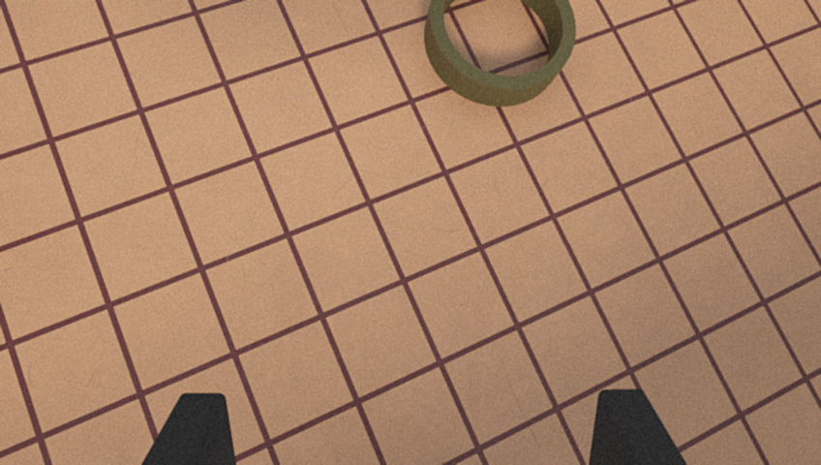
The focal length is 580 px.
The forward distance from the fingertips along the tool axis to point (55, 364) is 15.9 cm.
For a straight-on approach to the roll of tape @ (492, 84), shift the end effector 4.9 cm right and 3.6 cm up.
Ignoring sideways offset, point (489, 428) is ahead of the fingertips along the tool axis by 16.2 cm.
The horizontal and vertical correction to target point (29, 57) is 22.2 cm left and 5.2 cm up.
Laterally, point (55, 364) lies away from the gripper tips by 18.5 cm left.
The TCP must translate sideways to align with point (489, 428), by 4.4 cm right.
